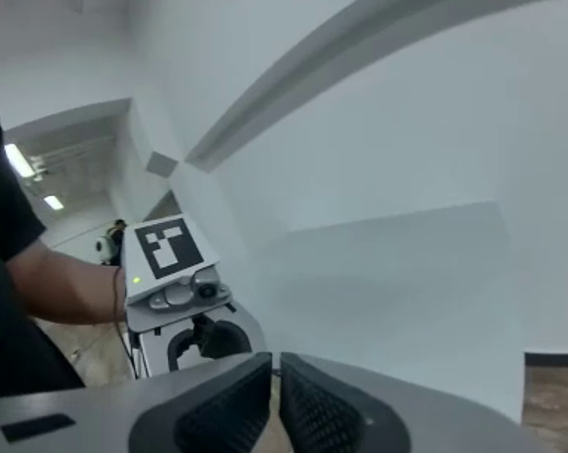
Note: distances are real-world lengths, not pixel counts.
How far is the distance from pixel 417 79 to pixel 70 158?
4.85 meters

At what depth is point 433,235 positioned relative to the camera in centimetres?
59.5

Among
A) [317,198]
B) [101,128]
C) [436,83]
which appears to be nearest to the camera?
[436,83]

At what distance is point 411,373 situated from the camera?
0.24 meters

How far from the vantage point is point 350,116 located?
894mm

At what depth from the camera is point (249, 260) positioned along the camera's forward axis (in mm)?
1109

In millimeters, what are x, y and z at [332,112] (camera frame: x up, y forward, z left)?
(505, 936, -214)

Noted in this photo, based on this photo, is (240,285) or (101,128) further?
(101,128)

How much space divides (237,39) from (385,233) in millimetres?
1084

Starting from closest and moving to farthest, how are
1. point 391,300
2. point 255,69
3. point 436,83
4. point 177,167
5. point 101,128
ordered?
1. point 391,300
2. point 436,83
3. point 255,69
4. point 177,167
5. point 101,128

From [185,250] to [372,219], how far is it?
0.94 metres

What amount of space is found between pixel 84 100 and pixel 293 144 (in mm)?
1642

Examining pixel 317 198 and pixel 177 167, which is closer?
pixel 317 198

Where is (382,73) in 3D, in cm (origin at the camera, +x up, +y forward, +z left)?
(58.2, 73.9, -37.5)

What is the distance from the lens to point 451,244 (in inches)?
19.87

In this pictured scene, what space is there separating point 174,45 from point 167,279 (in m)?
1.74

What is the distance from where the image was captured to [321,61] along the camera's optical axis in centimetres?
86.5

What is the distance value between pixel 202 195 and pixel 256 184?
53.9 cm

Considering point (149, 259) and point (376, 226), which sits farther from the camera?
point (376, 226)

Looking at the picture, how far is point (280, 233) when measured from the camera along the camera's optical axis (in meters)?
1.47

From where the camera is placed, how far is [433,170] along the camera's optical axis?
75.5cm

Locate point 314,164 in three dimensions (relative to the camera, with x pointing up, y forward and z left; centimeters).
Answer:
(31.1, 110.2, -15.2)

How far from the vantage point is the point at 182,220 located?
0.21 m
